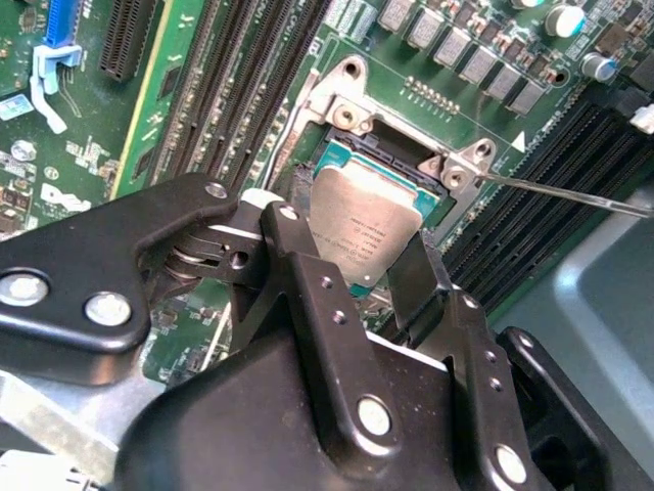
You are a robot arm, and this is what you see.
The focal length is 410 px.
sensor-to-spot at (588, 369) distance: 14.6 centimeters
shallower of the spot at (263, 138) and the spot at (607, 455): The spot at (607, 455)
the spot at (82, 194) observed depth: 15.9 centimeters
